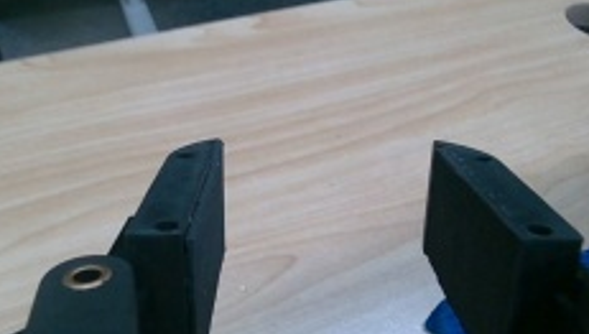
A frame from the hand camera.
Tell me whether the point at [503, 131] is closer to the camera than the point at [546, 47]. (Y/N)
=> Y
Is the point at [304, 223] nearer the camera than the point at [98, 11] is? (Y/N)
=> Y
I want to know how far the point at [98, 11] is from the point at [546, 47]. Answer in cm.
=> From the point at [98, 11] to the point at [546, 47] it is 141.5 centimeters.
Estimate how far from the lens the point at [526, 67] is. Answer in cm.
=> From the viewpoint of this photo, the point at [526, 67] is 32.6 centimeters away.
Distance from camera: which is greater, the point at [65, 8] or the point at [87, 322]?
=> Of the point at [65, 8] and the point at [87, 322], the one farther from the camera is the point at [65, 8].
